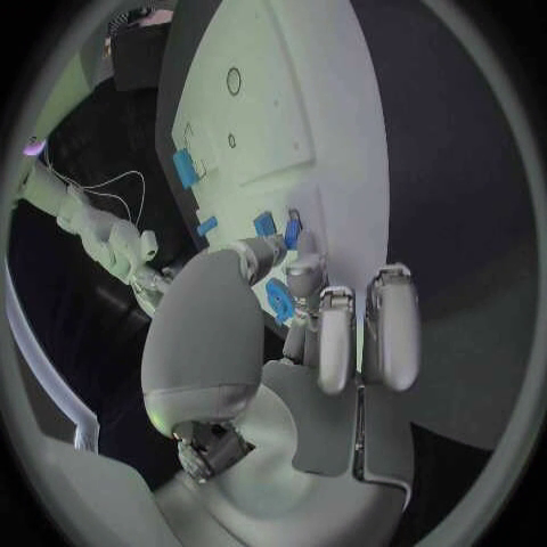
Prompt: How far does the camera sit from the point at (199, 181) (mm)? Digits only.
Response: 255

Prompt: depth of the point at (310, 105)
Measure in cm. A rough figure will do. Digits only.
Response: 8

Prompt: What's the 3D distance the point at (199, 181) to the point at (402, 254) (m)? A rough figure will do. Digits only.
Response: 0.32

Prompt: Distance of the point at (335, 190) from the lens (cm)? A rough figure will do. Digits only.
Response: 10

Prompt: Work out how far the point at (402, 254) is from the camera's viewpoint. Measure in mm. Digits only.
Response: 89

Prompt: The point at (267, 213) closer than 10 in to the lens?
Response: yes

